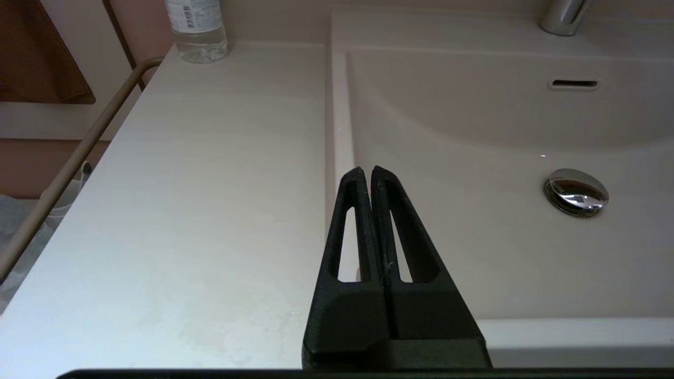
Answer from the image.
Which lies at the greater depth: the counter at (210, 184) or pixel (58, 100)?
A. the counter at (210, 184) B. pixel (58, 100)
B
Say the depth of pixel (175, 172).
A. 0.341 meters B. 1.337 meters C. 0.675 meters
A
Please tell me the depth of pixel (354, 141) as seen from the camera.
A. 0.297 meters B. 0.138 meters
A
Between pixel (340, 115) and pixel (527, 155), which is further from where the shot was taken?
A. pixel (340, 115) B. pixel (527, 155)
B
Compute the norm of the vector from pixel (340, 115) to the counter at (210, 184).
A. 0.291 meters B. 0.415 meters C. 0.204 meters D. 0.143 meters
D
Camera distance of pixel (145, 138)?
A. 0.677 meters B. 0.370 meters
B
